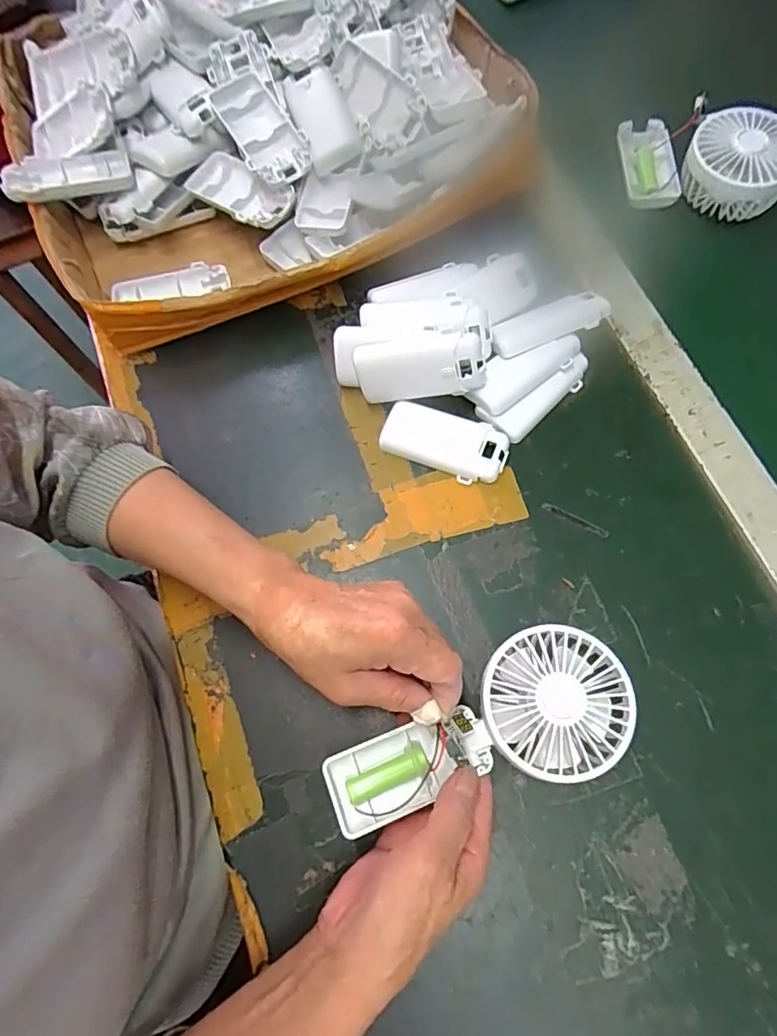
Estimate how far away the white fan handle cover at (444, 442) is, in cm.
40.9
